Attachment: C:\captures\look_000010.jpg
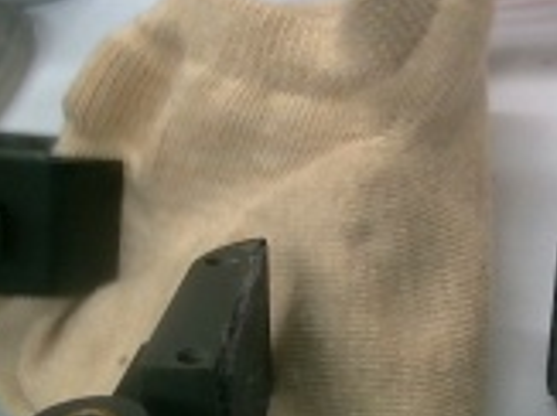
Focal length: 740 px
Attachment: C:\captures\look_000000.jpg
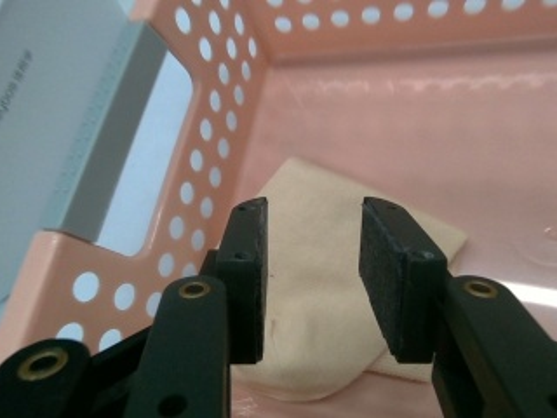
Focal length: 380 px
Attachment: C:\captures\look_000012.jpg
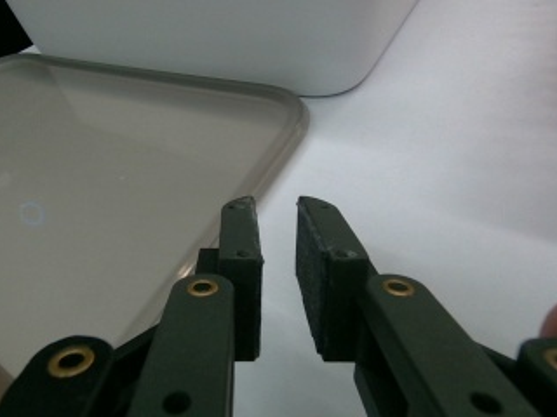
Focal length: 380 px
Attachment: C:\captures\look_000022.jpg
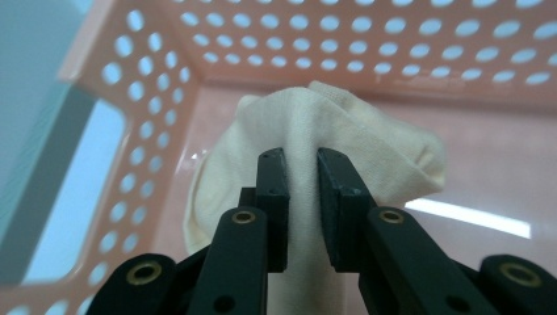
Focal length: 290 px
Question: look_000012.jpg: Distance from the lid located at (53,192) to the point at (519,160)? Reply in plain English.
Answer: From the point at (519,160) to the lid located at (53,192) it is 22.3cm.

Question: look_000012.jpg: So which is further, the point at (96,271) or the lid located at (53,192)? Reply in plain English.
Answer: Of the point at (96,271) and the lid located at (53,192), the one sitting further away is the lid located at (53,192).

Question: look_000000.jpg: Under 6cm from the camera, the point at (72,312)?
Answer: No

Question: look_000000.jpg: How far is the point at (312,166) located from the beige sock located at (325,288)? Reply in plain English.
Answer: A string stretched from the point at (312,166) to the beige sock located at (325,288) would measure 5.8cm.

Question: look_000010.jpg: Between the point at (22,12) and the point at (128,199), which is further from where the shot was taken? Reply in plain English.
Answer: Between the point at (128,199) and the point at (22,12), the object deeper in the scene is the point at (22,12).

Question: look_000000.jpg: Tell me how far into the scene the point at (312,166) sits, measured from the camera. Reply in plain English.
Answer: The estimated depth of the point at (312,166) from the camera is 17.9cm.

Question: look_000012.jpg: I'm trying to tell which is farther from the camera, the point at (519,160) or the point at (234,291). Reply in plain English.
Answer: Depth comparison of the point at (519,160) and the point at (234,291): the farther is the point at (519,160).

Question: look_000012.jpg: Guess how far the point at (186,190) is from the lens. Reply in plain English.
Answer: The z-distance from the camera to the point at (186,190) is 17.9cm.

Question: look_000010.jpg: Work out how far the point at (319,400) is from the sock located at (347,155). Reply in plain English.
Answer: The direct distance between the point at (319,400) and the sock located at (347,155) works out to 3.4cm.

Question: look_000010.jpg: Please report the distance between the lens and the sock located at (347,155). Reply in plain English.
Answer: The camera is separated from the sock located at (347,155) by 10.5cm.

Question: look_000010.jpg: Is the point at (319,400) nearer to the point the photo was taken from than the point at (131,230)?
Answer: Yes

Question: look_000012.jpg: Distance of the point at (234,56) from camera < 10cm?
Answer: No

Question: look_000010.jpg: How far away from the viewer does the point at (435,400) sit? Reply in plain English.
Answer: The distance between the camera and the point at (435,400) comes out to 8.9cm.

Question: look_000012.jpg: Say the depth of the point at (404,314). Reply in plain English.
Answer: The picture puts the point at (404,314) at a depth of 6.5cm.

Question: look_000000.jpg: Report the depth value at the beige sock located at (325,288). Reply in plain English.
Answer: By my estimate, the beige sock located at (325,288) is 15.4cm from the camera.

